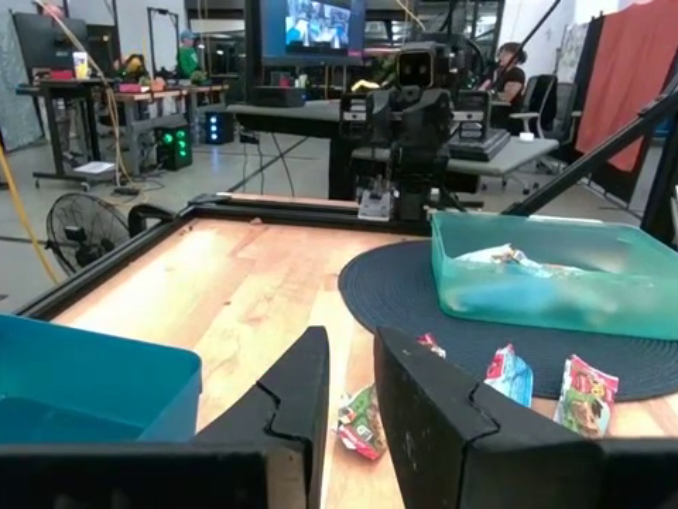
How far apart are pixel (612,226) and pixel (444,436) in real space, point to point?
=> 616 mm
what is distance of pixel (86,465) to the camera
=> 34 mm
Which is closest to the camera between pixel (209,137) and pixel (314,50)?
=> Pixel (314,50)
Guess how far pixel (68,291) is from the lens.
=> 458 mm
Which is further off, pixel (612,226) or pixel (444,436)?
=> Pixel (612,226)
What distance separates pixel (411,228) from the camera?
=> 716 mm
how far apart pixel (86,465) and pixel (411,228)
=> 697 mm
